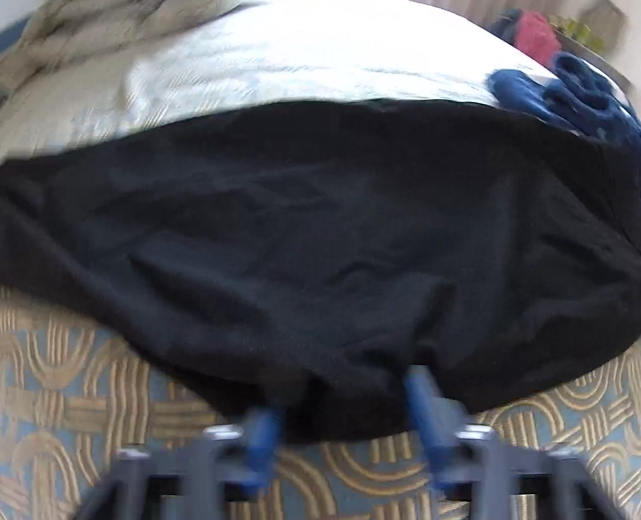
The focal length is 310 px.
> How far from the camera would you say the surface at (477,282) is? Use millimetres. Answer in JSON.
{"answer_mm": 151}
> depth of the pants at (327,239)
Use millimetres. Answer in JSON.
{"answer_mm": 167}
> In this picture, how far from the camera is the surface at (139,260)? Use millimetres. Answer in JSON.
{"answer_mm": 157}
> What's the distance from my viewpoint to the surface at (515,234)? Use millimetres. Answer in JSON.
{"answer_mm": 171}
